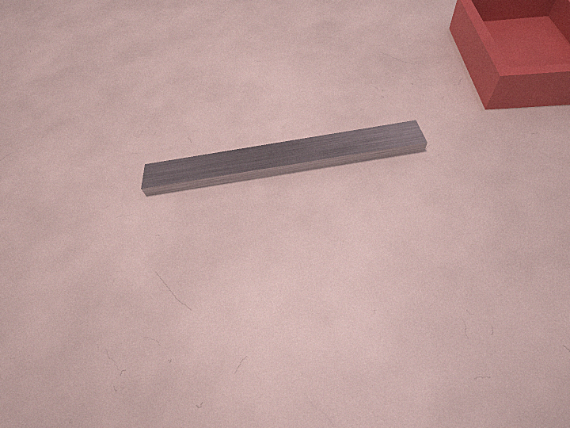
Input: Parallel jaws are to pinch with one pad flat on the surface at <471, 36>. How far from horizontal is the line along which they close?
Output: 0 deg
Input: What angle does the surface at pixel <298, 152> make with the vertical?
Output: 90 deg
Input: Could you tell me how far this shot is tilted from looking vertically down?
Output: 35 deg
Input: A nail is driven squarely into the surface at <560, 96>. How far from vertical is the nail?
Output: 90 deg
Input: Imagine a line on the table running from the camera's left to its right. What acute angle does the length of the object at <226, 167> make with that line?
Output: 7 deg
